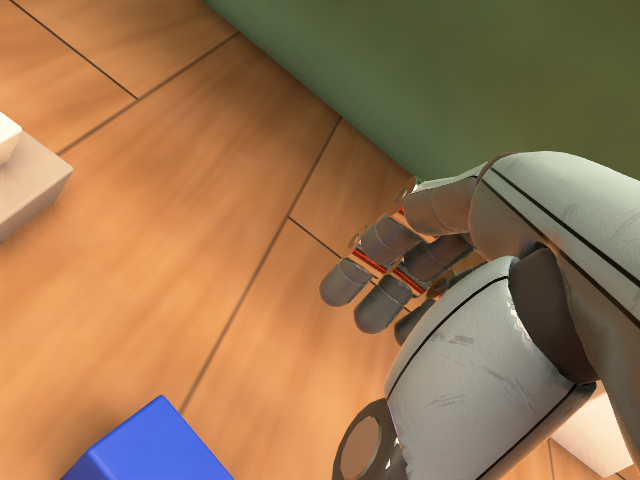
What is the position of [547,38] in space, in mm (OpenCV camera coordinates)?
(202, -179, 537)

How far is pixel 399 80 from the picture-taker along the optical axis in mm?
584

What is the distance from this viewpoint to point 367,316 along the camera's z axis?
244 mm

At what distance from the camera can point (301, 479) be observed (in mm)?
294

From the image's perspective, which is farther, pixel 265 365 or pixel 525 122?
pixel 525 122

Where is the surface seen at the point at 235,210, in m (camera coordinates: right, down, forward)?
(-0.056, -0.020, 0.401)

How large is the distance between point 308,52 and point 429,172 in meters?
0.172

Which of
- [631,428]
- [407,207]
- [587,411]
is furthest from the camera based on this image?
[587,411]

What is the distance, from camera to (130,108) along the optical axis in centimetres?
40.1

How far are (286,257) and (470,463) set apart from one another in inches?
11.84

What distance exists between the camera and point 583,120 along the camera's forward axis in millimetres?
567

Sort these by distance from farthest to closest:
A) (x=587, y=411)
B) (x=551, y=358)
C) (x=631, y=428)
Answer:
1. (x=587, y=411)
2. (x=551, y=358)
3. (x=631, y=428)

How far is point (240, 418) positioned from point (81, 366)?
0.080 meters

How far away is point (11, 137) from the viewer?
257 millimetres

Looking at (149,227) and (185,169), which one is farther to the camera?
(185,169)

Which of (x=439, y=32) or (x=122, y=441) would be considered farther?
(x=439, y=32)

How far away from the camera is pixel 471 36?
0.550 meters

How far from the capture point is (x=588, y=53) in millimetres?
537

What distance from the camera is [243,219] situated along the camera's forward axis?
40.0 cm

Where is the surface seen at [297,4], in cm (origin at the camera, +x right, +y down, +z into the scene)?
(-2.1, -22.1, 56.8)

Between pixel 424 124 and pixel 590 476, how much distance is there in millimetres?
342

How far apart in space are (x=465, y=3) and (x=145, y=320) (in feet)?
1.335

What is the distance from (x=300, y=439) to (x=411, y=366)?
0.703 ft
